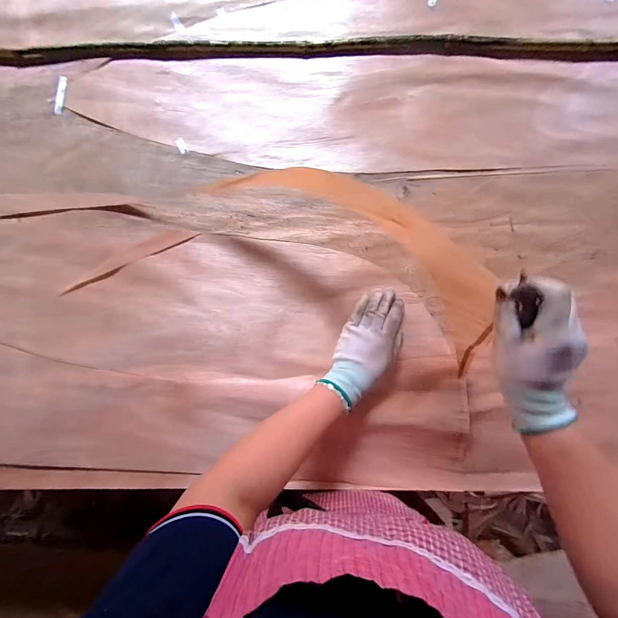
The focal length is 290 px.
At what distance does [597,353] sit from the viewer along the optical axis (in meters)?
0.476

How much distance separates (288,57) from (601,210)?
61.5 centimetres

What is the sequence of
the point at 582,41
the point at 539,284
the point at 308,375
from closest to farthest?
the point at 539,284 → the point at 308,375 → the point at 582,41

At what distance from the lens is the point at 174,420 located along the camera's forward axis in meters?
0.508

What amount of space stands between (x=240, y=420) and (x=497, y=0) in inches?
35.43

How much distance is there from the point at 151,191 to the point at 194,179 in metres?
0.080

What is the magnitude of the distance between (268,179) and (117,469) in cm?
58.6

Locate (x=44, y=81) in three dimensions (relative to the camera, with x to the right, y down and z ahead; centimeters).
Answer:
(-49.6, -42.6, 54.7)

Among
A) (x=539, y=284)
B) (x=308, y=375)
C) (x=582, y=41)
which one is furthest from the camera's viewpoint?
(x=582, y=41)

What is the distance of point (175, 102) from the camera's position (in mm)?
542

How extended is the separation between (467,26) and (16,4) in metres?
0.892

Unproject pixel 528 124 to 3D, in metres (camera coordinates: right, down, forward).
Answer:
(0.381, -0.320, 0.507)

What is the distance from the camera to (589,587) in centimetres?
27.1

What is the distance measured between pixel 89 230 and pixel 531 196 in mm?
750

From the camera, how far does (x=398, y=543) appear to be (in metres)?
0.239

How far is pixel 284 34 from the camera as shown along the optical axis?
1.772 ft

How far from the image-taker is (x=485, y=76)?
513 millimetres

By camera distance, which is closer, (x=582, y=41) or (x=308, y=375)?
(x=308, y=375)

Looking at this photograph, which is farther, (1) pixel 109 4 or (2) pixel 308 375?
(1) pixel 109 4

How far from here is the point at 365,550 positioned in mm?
217

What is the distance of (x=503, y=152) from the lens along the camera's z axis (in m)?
0.503

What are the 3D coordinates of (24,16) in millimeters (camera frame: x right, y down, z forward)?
(-566, -581, 581)

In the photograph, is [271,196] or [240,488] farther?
[271,196]
